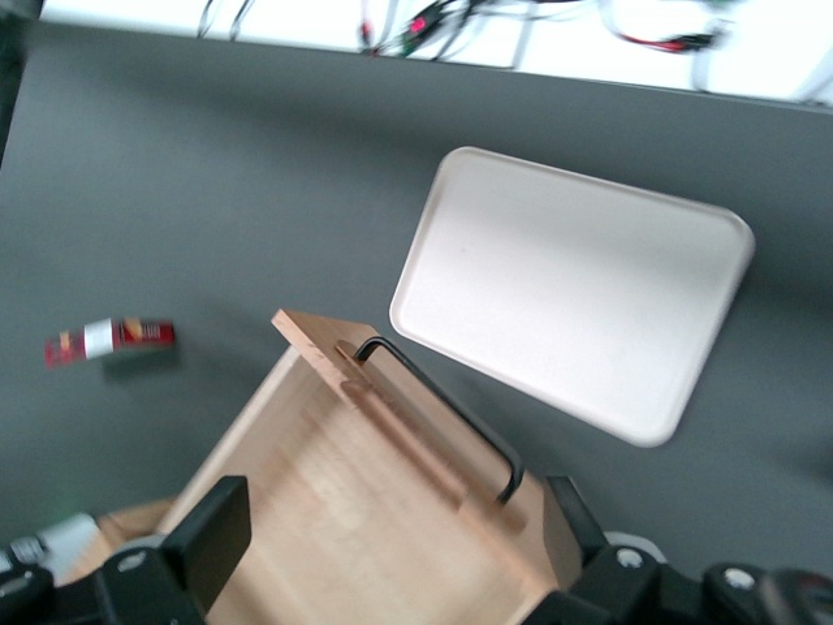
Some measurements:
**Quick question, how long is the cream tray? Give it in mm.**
It measures roughly 384 millimetres.

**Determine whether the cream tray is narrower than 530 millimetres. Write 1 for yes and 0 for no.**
1

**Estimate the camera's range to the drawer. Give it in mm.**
Maybe 484 millimetres.

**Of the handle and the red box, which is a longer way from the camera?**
The red box is deeper.

